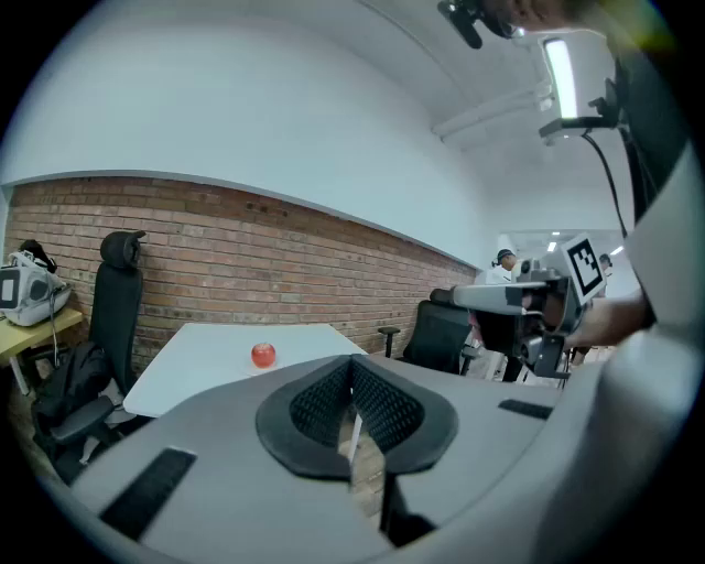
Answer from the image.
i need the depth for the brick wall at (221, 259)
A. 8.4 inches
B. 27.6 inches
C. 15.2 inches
B
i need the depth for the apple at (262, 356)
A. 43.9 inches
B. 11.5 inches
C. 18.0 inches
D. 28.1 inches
C
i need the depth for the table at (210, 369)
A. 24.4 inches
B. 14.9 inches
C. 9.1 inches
B
